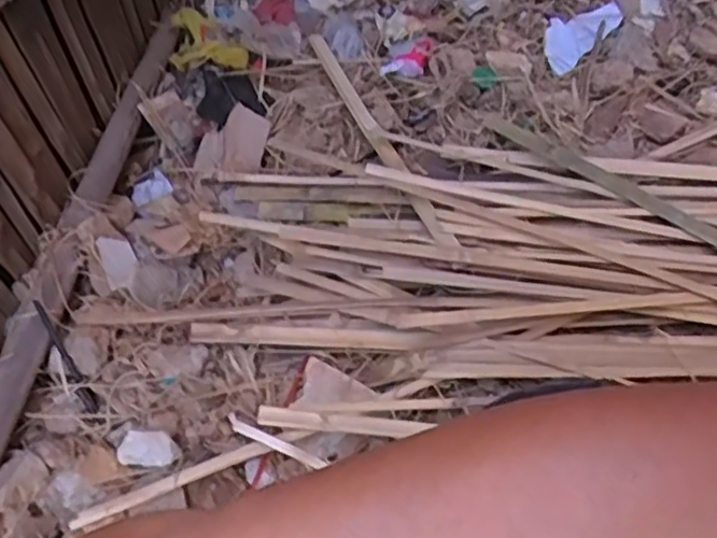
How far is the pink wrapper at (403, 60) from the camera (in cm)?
114.2
